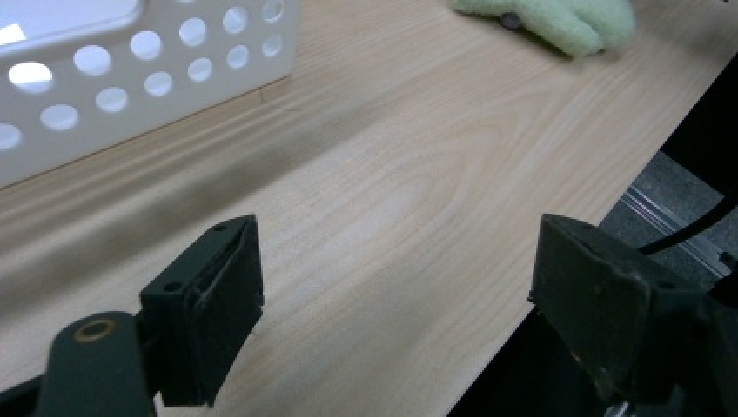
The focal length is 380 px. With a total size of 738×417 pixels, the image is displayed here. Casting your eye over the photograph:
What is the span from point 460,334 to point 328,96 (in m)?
0.114

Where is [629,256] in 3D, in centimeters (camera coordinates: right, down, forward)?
(5.0, 0.9, 7.2)

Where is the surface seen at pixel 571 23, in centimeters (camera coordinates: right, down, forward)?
(11.9, -10.9, 22.0)

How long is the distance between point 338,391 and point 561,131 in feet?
0.545

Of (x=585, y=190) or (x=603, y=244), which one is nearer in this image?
(x=603, y=244)

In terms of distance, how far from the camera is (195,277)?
6.6 centimetres

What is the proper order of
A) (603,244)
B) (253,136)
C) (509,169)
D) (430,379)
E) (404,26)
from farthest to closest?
(404,26) > (509,169) > (253,136) > (430,379) > (603,244)

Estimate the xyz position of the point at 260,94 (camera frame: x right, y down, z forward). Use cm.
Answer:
(-4.7, -4.9, 16.2)

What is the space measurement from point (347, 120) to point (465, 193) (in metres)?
0.060

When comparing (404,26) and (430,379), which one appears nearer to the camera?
(430,379)

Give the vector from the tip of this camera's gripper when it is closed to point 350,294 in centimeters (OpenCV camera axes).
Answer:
(-1.6, 2.1, 1.2)

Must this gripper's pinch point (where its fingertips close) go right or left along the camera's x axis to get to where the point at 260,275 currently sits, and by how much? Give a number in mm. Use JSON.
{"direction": "left", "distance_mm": 37}

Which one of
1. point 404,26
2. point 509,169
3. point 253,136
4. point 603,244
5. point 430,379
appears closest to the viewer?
point 603,244

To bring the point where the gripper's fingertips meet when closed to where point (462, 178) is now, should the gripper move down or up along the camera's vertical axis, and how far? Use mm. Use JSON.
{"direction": "up", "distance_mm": 21}

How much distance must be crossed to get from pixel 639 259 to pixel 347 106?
0.423 feet

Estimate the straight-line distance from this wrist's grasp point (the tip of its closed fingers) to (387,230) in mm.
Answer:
28

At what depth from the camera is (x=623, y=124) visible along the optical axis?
20.9 cm

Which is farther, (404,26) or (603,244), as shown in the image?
(404,26)

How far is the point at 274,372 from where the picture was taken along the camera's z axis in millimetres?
109

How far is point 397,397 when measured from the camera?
113mm

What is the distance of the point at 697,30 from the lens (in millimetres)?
290

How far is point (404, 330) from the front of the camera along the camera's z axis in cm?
12.3

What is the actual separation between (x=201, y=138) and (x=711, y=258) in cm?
141.0

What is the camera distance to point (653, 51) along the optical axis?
0.260 m

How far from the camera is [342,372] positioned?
113mm

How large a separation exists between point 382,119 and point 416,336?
95mm

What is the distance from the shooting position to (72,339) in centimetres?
5.8
